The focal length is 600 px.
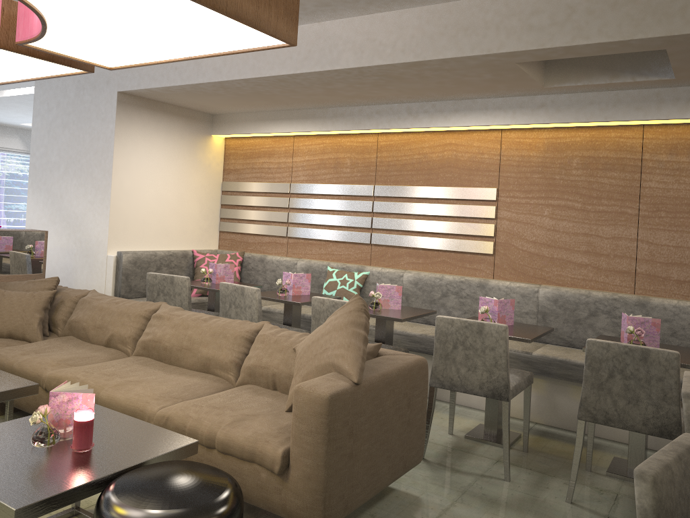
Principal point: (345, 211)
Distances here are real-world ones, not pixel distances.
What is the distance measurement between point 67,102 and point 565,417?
477 cm

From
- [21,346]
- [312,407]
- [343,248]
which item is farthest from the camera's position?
[343,248]

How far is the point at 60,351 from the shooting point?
11.1 feet

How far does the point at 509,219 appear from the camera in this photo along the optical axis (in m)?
4.45

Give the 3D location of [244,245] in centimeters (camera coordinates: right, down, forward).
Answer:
(-99, 32, 585)

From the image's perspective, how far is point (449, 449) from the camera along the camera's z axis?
3.29m

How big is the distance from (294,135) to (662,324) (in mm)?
3380

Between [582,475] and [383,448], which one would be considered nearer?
[383,448]

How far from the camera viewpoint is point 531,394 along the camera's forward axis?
386cm

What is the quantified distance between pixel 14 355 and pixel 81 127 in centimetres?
255

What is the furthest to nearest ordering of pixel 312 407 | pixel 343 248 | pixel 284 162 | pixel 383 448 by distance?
pixel 284 162, pixel 343 248, pixel 383 448, pixel 312 407

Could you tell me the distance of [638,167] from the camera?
399 cm

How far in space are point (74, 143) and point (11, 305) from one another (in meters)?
2.05

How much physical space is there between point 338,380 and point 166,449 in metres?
0.65

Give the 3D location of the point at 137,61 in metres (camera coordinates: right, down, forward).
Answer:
(-0.96, -0.70, 2.76)

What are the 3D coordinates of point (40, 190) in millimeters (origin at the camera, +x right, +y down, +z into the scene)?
(-2818, -199, 5518)

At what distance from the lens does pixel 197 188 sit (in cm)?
576

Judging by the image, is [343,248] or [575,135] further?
[343,248]

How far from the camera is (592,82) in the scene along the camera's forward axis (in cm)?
378

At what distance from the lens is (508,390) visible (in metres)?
2.95

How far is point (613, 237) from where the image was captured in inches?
160

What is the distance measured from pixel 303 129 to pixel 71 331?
2542 mm

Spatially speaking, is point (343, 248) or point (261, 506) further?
point (343, 248)
